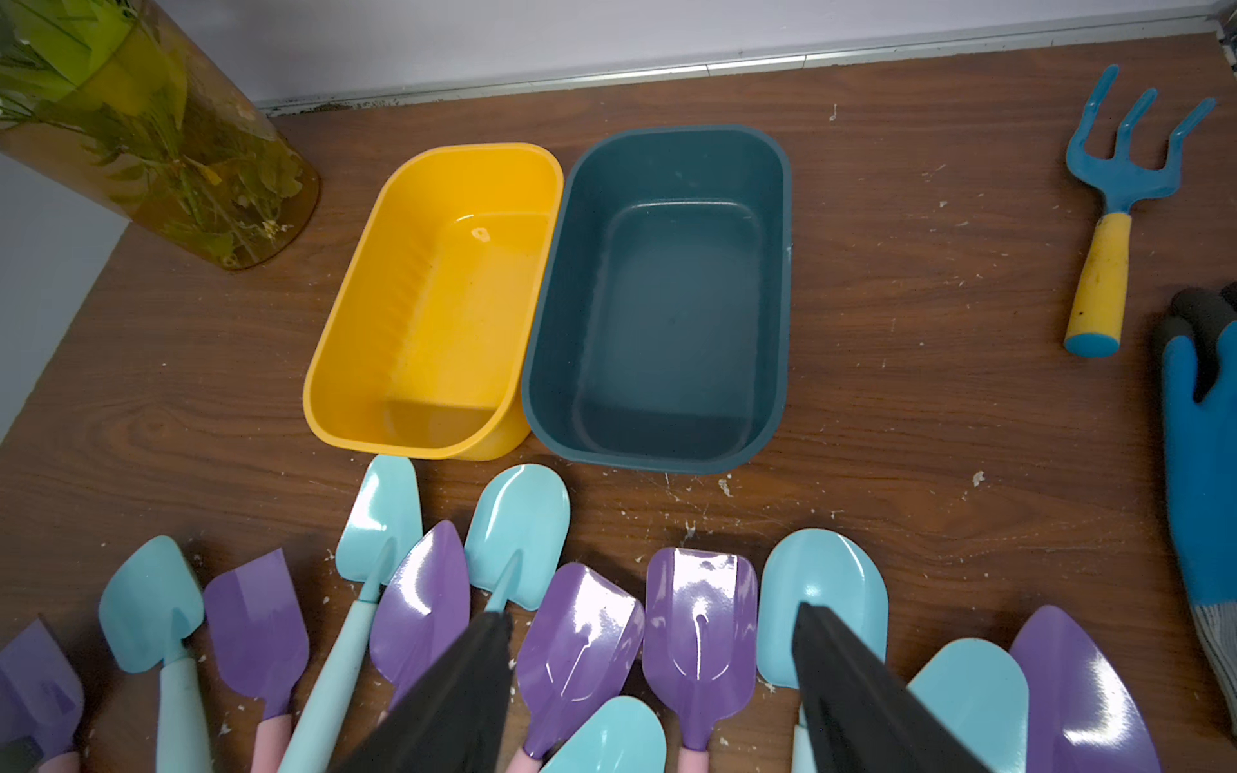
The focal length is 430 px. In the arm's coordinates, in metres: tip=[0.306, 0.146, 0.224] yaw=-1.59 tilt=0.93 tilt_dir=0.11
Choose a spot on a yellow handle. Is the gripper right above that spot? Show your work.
Yellow handle: pixel (1093, 334)
Going straight down, the gripper lands at: (698, 626)
Offset right in the picture ≈ 0.261 m
Offset up in the picture ≈ 0.160 m
Picture right, in the arm's axes = (cos(yaw), sin(yaw)) = (cos(-1.59), sin(-1.59)) = (-0.019, -1.000)
Picture up, in the arm's axes = (-sin(yaw), cos(yaw)) = (1.000, -0.019)
Move = offset right * picture right + offset up * picture up = 0.261 * (-0.019, -1.000) + 0.160 * (1.000, -0.019) = (0.155, -0.264) m
New position = tip + move = (0.306, 0.146) + (0.155, -0.264) = (0.461, -0.118) m
Length of the move = sqrt(0.155^2 + (-0.264)^2) = 0.306 m
Lined up (within 0.02 m)? 0.306 >= 0.02, so no
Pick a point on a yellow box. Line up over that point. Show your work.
Yellow box: pixel (419, 358)
Going straight down, the gripper lands at: (698, 626)
Offset right in the picture ≈ -0.236 m
Offset up in the picture ≈ 0.196 m
Picture right, in the arm's axes = (cos(yaw), sin(yaw)) = (cos(-1.59), sin(-1.59)) = (-0.019, -1.000)
Picture up, in the arm's axes = (-sin(yaw), cos(yaw)) = (1.000, -0.019)
Move = offset right * picture right + offset up * picture up = -0.236 * (-0.019, -1.000) + 0.196 * (1.000, -0.019) = (0.200, 0.232) m
New position = tip + move = (0.306, 0.146) + (0.200, 0.232) = (0.506, 0.378) m
Length of the move = sqrt(0.200^2 + 0.232^2) = 0.306 m
Lined up before the move (within 0.02 m)? 0.306 >= 0.02, so no
